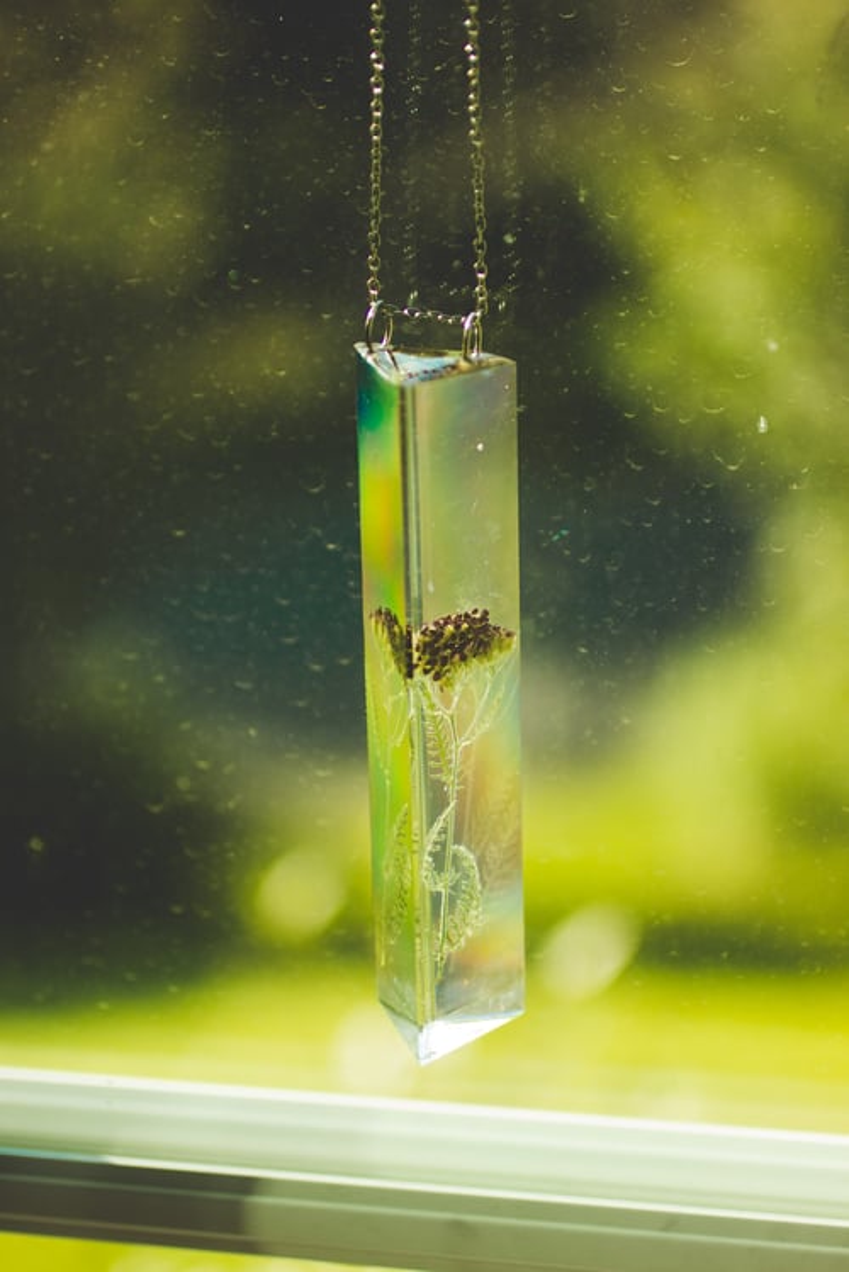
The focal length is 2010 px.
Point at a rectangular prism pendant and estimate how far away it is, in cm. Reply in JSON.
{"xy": [444, 686], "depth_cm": 29.3}
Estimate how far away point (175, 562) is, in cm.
35.9
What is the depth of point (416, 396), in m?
0.28
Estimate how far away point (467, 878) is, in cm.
30.4
